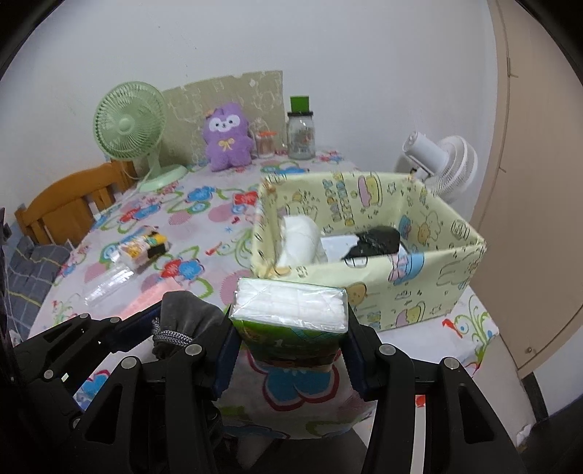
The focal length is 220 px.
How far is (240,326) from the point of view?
0.098 metres

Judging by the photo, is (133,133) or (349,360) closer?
(349,360)

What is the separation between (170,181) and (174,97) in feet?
0.996

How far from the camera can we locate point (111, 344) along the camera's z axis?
0.303ft

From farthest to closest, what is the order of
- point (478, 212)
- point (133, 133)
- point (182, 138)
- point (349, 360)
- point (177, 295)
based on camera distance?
point (478, 212)
point (182, 138)
point (133, 133)
point (177, 295)
point (349, 360)

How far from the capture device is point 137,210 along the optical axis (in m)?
0.454

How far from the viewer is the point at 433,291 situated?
16.2cm

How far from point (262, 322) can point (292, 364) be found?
0.174ft

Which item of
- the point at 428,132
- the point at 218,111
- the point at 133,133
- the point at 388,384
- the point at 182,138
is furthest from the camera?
the point at 428,132

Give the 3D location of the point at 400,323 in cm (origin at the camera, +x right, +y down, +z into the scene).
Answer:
(10.6, 7.1, 18.8)

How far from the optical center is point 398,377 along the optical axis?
0.195 feet

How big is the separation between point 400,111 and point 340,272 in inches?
33.45

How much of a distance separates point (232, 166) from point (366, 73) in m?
0.567

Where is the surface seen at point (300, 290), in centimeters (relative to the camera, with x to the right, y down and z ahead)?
(0.5, 1.9, 10.3)

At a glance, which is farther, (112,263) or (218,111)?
(218,111)

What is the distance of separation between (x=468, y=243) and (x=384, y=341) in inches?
4.86

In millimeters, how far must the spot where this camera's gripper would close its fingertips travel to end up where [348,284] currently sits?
38

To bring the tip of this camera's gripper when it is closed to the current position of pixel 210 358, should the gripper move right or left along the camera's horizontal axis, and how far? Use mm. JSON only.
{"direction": "left", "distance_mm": 31}

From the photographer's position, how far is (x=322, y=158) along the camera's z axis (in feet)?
2.042

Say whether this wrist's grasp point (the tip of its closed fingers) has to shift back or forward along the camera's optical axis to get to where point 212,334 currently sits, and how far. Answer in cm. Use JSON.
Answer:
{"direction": "back", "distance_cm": 4.0}

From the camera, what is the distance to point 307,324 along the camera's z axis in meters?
0.091

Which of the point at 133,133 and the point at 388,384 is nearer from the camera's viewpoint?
the point at 388,384

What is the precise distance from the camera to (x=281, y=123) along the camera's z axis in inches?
26.20

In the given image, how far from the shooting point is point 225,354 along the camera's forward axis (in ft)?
0.261

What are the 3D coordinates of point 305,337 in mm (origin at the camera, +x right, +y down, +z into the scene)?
(7, 38, 94)

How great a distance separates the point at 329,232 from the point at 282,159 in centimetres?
42.5

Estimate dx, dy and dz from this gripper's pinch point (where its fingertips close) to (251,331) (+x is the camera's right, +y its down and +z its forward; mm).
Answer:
(-19, 1, -31)
